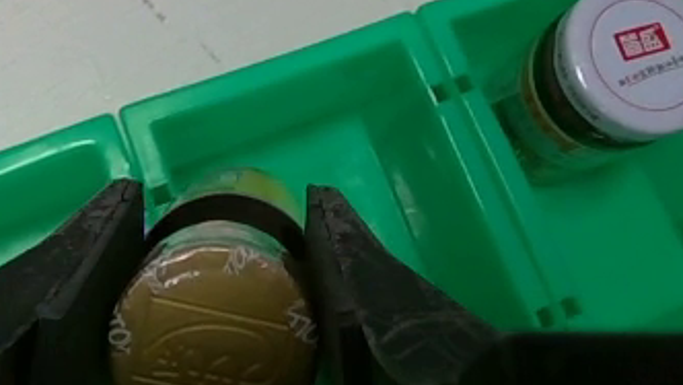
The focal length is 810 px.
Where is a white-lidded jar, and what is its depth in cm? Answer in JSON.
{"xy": [624, 71], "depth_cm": 29.3}
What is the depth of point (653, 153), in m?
0.374
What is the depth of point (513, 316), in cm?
29.2
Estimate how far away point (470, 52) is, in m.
0.335
